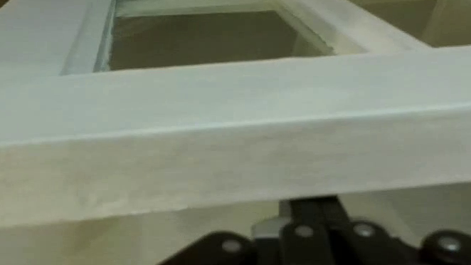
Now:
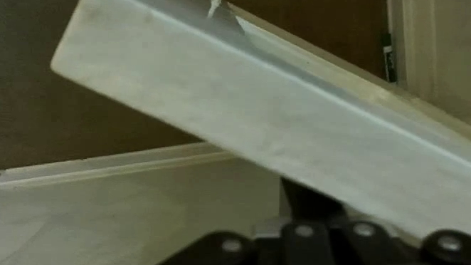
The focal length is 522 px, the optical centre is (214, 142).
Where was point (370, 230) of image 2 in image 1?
on the gripper
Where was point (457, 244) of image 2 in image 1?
on the gripper
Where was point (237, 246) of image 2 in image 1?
on the gripper
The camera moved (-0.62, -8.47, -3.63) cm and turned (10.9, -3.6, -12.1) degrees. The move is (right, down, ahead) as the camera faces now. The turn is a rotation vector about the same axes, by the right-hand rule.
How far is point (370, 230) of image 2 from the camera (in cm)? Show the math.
Same point in image 1: it moves with the camera, so can't triangulate
Estimated depth ≈ 12.7 cm
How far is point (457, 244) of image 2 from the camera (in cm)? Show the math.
Same point in image 1: it moves with the camera, so can't triangulate
Estimated depth ≈ 11.9 cm
